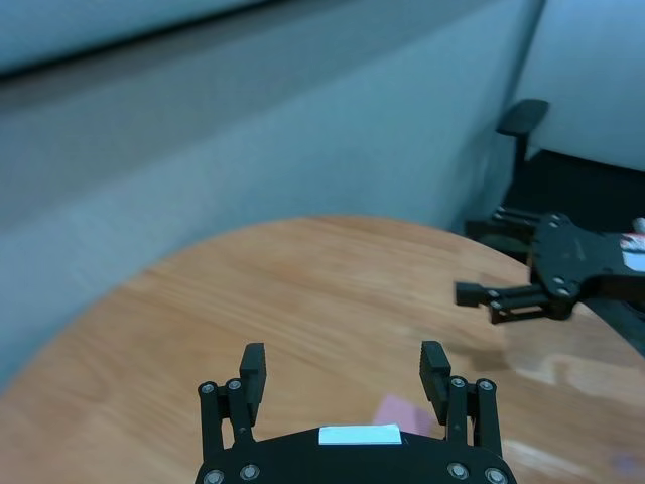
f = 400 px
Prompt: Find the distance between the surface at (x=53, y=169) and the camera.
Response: 14.6 inches

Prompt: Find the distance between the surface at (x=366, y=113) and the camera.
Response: 27.8 inches

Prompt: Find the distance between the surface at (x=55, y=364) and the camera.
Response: 15.4 inches

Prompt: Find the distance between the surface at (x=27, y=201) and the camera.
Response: 14.3 inches

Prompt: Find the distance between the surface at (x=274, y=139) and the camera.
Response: 22.3 inches

